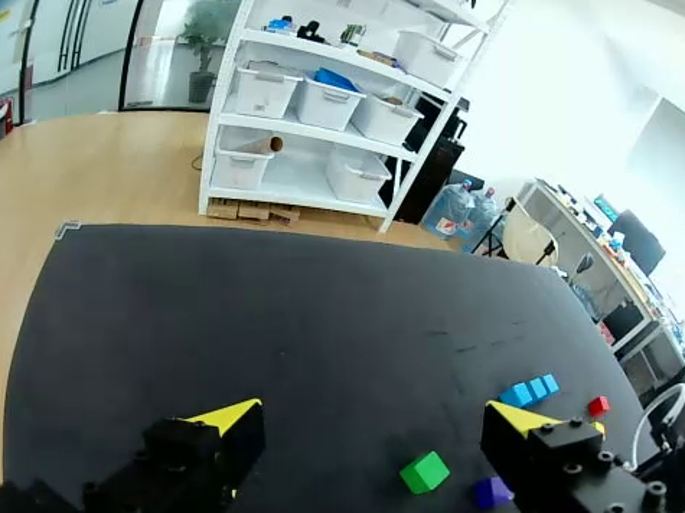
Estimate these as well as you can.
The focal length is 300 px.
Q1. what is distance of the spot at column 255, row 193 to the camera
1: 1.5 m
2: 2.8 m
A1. 1: 1.5 m

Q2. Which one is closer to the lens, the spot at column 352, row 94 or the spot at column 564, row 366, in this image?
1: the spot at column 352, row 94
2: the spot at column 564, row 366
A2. 2: the spot at column 564, row 366

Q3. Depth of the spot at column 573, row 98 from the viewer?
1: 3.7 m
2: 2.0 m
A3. 2: 2.0 m

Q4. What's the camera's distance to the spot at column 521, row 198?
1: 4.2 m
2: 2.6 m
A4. 2: 2.6 m

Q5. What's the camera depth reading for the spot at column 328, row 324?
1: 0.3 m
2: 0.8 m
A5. 1: 0.3 m

